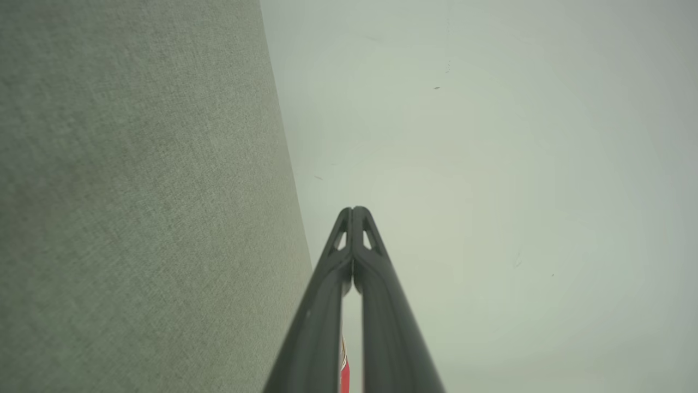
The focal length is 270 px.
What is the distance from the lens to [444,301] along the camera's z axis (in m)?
0.710

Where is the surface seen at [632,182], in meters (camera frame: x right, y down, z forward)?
(0.591, -0.053, 0.519)

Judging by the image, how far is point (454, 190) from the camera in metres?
0.591

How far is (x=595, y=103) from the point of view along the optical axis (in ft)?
1.564

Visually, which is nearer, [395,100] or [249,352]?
[249,352]

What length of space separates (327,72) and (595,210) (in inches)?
25.40

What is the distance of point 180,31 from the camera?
17.1 centimetres

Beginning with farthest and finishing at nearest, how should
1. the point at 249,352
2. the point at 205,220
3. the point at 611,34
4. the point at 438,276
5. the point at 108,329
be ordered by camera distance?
the point at 438,276 → the point at 611,34 → the point at 249,352 → the point at 205,220 → the point at 108,329

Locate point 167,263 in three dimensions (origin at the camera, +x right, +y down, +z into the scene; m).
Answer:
(-0.118, 0.036, 0.167)

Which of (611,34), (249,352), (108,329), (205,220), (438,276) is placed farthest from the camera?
(438,276)

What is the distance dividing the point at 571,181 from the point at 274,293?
63.6 centimetres

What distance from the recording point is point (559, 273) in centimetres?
64.0

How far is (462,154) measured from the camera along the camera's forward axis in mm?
553

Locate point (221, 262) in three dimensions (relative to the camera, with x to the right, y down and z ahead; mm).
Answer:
(-112, 47, 227)

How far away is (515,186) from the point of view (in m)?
0.572

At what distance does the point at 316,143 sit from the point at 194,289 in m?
0.420

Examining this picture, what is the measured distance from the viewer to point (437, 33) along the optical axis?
0.453 metres

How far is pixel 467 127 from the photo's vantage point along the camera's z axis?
52.8 cm

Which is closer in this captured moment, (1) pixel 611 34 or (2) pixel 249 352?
(2) pixel 249 352

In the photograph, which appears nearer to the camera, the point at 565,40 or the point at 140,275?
the point at 140,275

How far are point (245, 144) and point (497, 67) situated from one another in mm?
469

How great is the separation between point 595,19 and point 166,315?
71.0 centimetres

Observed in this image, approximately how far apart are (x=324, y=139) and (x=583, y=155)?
53.5 cm
